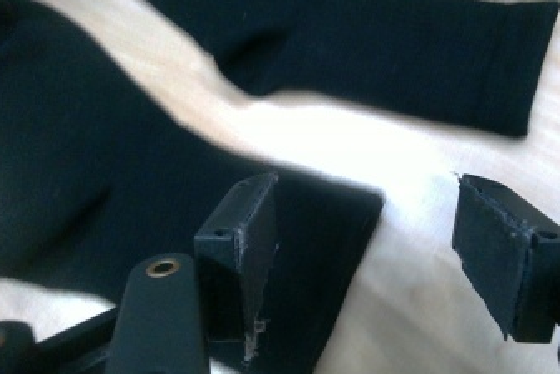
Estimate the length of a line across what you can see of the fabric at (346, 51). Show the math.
Actual span ≈ 16.4 cm
Edges: (197, 39), (538, 68)
Span in pixels = √((538 − 197)² + (68 − 39)²) = 342 px
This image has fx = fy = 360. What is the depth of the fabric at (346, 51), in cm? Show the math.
Depth = focal length × actual span / span in pixels = 360 × 16.4 / 342 = 17.3 cm
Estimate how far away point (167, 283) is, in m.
0.063
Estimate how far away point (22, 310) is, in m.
0.136
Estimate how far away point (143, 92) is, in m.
0.177
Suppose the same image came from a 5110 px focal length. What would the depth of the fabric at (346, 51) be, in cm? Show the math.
Depth = focal length × actual span / span in pixels = 5110 × 16.4 / 342 = 245.0 cm
